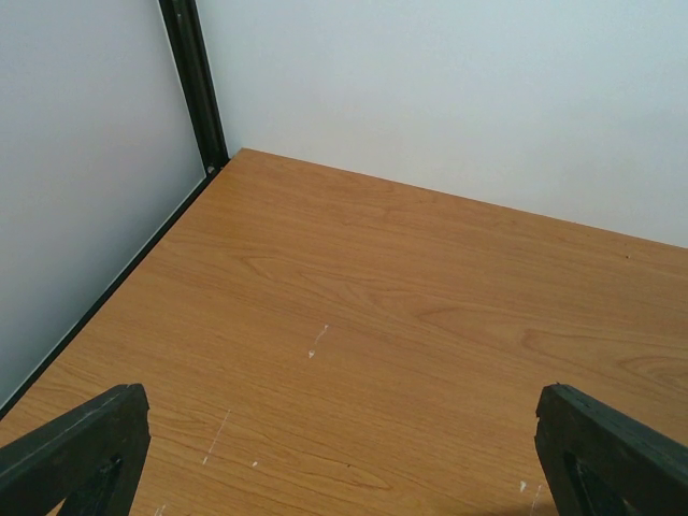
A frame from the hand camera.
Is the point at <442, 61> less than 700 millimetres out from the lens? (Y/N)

Y.

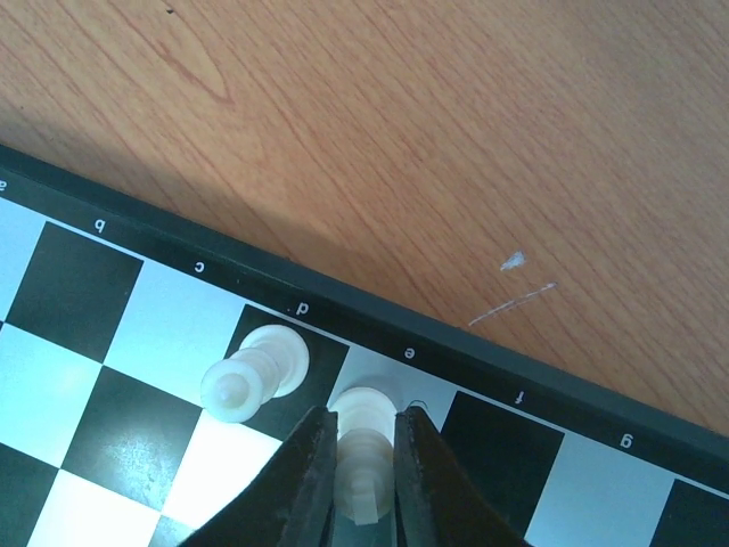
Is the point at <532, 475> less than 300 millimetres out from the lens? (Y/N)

Y.

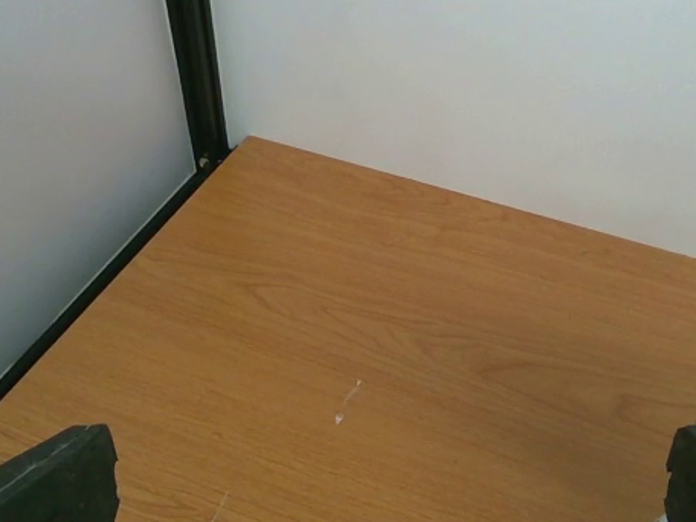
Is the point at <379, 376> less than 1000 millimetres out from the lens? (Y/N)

Y.

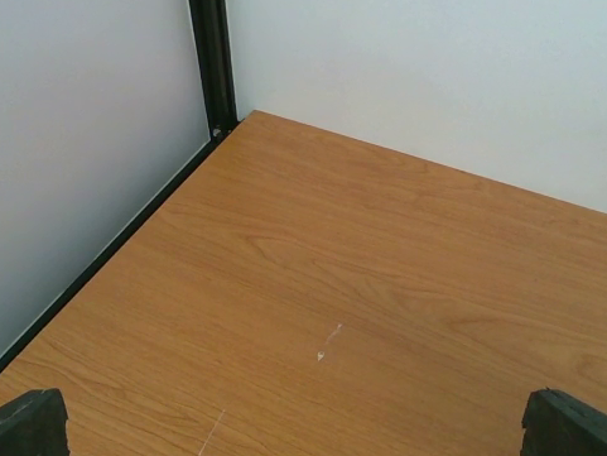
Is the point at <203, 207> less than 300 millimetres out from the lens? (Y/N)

N.

